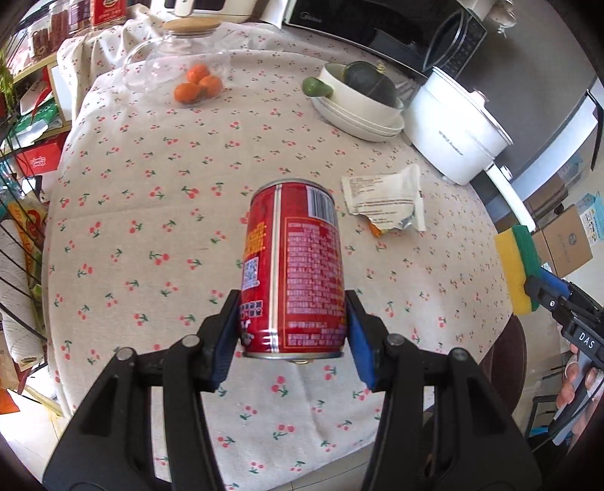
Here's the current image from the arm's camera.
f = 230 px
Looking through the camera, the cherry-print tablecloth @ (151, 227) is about 7 inches away.
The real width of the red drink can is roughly 2 inches.
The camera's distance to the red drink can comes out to 4 inches.
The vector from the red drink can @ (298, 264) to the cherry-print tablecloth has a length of 6 inches.
